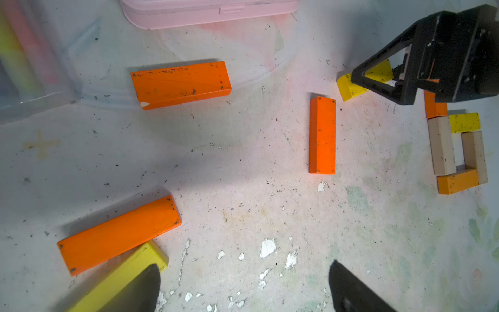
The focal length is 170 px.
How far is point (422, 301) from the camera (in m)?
0.276
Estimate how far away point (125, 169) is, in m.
0.162
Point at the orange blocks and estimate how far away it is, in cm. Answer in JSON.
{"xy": [181, 85], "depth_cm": 16.6}
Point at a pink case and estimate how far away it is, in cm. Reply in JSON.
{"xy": [210, 11], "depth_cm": 17.1}
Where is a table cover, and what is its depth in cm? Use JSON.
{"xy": [243, 161], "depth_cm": 19.5}
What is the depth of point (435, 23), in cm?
14.3
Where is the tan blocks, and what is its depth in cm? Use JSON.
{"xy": [442, 145], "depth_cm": 27.9}
